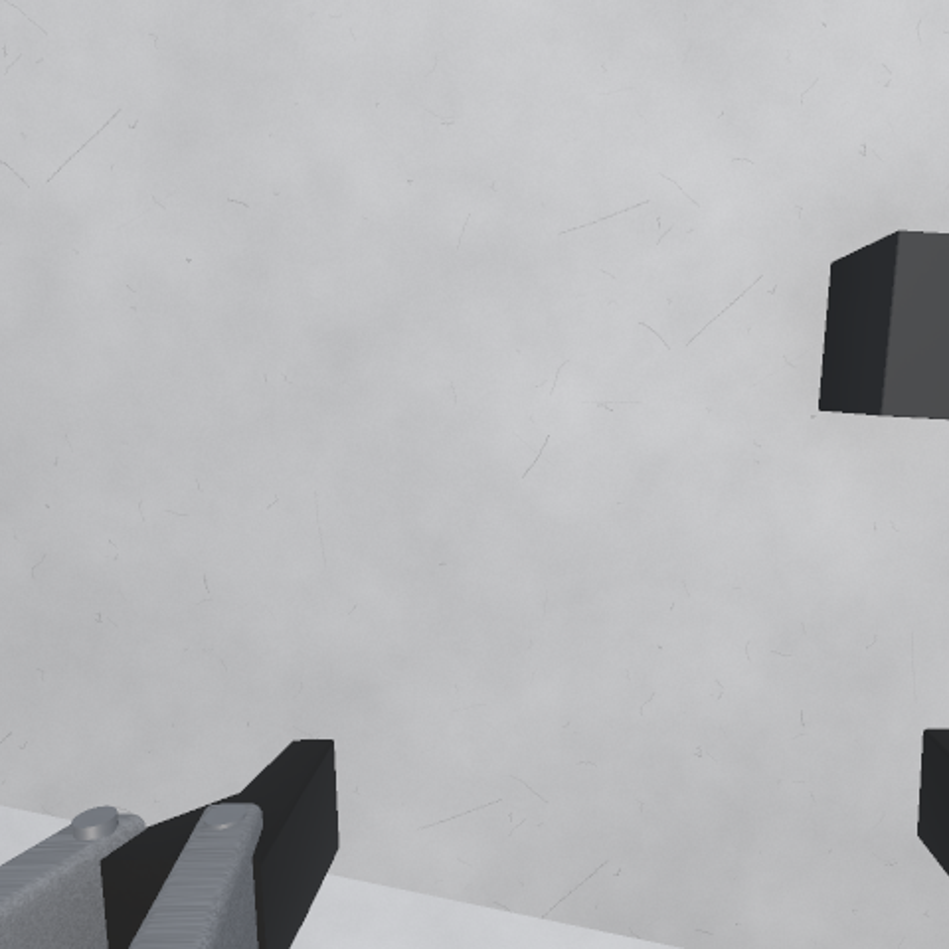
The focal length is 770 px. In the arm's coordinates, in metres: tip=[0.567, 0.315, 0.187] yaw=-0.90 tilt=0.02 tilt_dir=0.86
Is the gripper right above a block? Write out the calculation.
Block: pixel (934, 327)
Where the gripper would land: (597, 579)
Gap right in the picture ≈ 0.083 m
Gap up in the picture ≈ 0.077 m
Picture right, in the arm's axes = (cos(yaw), sin(yaw)) = (cos(-0.90), sin(-0.90)) = (0.622, -0.783)
Picture up, in the arm's axes = (-sin(yaw), cos(yaw)) = (0.783, 0.622)
Move = gap right · picture right + gap up · picture up = 0.083 · (0.622, -0.783) + 0.077 · (0.783, 0.622) = (0.112, -0.017) m
Target = tip + move = (0.567, 0.315) + (0.112, -0.017) = (0.679, 0.298) m
Distance to move = √(0.112² + (-0.017)²) = 0.113 m
Lined up (within 0.02 m)? 0.113 ≥ 0.02, so no
